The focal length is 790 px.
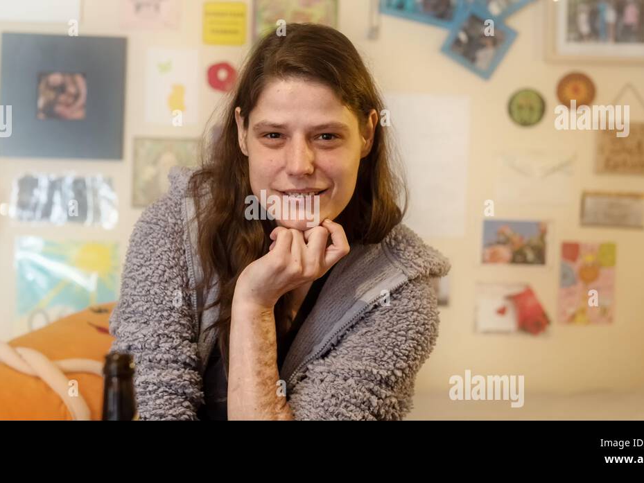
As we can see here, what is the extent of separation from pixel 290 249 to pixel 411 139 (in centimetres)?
94

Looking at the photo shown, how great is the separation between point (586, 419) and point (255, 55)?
1335 mm

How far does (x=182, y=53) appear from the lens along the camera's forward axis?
1834mm

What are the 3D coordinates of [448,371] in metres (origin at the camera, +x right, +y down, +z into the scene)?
(0.31, 0.32, 1.96)

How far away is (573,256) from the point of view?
200cm

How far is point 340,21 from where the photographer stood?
1.87 meters

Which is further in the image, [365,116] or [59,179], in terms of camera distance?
[59,179]

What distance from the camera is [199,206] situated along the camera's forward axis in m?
1.15

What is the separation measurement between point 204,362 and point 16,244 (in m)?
0.90

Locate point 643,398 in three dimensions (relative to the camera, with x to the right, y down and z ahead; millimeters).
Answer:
(820, 402, 2058)

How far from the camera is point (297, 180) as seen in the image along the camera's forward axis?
107 cm

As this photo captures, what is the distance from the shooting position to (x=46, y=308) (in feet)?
6.07

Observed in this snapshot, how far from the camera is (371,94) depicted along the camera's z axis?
1.14 metres

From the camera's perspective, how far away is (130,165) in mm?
1828

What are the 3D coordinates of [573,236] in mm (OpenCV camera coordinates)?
(628, -12, 2004)

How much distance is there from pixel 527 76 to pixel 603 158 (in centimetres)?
29

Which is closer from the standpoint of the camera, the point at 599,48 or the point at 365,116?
the point at 365,116

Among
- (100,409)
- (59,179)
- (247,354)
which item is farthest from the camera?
(59,179)

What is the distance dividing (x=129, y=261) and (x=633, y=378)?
1476 millimetres

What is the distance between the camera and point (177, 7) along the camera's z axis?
183cm

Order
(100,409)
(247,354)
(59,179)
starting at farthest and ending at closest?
(59,179) > (100,409) > (247,354)

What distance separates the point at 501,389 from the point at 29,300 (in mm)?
1179

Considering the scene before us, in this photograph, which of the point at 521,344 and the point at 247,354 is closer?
the point at 247,354
